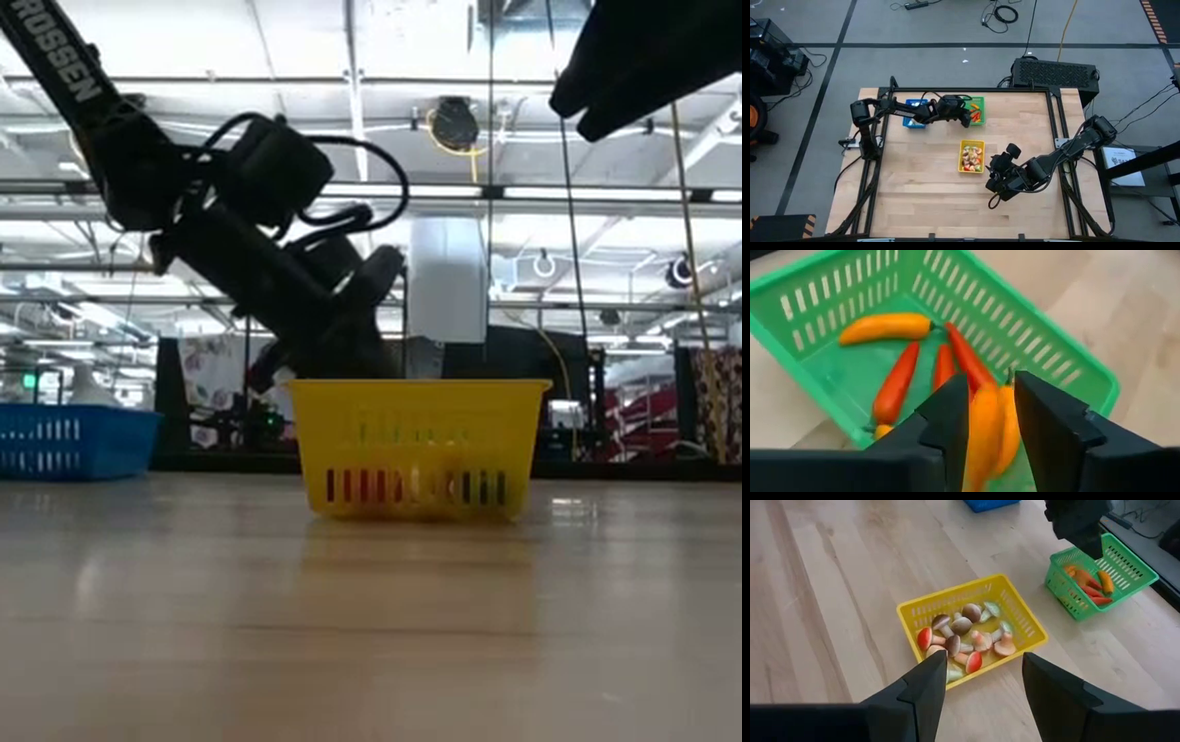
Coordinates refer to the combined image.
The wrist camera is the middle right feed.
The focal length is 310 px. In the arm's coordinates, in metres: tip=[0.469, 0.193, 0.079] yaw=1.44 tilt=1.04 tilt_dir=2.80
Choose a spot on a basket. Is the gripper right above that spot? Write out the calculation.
Basket: pixel (921, 305)
Spot straight below the gripper: (933, 450)
Offset right in the image ≈ -0.017 m
Offset up in the image ≈ 0.092 m
Image right, in the arm's axes = (cos(yaw), sin(yaw)) = (cos(1.44), sin(1.44)) = (0.130, 0.991)
Image up, in the arm's axes = (-sin(yaw), cos(yaw)) = (-0.991, 0.130)
Move = offset right * image right + offset up * image up = -0.017 * (0.130, 0.991) + 0.092 * (-0.991, 0.130) = (-0.093, -0.005) m
Target = tip + move = (0.469, 0.193) + (-0.093, -0.005) = (0.376, 0.188) m
Length of the move = sqrt((-0.093)^2 + (-0.005)^2) = 0.093 m
Lined up (within 0.02 m)? 0.093 >= 0.02, so no
